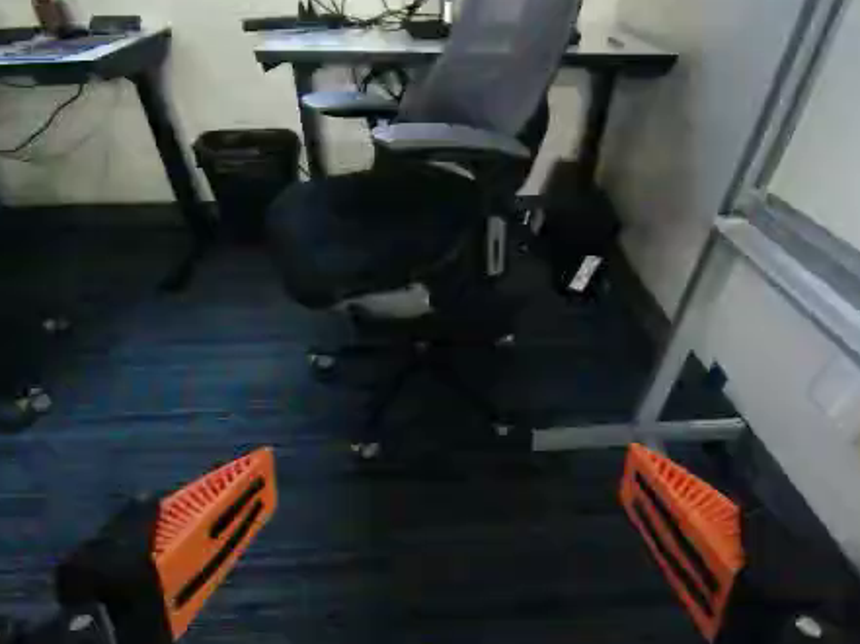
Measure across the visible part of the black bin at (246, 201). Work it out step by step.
Actual size ≈ 43.9 cm
Opposite edges: (246, 129), (246, 241)
Size in pixels = 241 − 129 = 112 px
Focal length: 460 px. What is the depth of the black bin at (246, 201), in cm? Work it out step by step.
Distance = focal length × actual size ÷ size in pixels = 460 × 43.9 ÷ 112 = 180.3 cm
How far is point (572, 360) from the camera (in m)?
1.488
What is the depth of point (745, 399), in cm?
116.1
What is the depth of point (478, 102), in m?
0.860
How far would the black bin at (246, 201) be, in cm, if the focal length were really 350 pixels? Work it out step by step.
Distance = focal length × actual size ÷ size in pixels = 350 × 43.9 ÷ 112 = 137.2 cm
